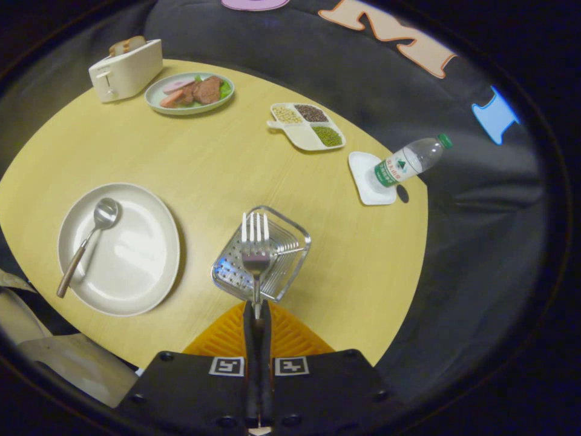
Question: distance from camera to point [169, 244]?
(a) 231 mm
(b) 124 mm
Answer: a

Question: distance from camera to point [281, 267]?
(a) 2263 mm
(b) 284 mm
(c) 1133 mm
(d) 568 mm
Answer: b

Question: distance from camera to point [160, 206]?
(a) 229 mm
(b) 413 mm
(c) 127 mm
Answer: a

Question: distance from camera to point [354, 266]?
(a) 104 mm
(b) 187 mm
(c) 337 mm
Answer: c

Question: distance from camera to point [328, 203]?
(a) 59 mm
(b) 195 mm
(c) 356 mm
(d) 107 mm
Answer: c

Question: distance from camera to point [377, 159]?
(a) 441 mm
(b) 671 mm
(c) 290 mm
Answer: a

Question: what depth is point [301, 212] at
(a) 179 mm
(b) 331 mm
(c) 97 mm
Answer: b

